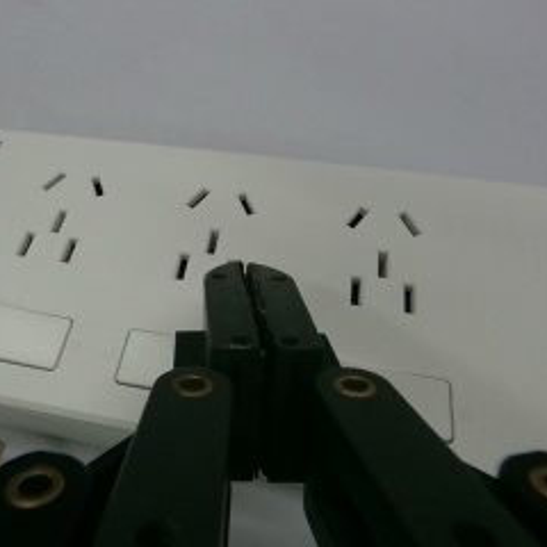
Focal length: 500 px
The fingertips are 3.2 cm off the table.
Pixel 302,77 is 0.0 cm above the table.
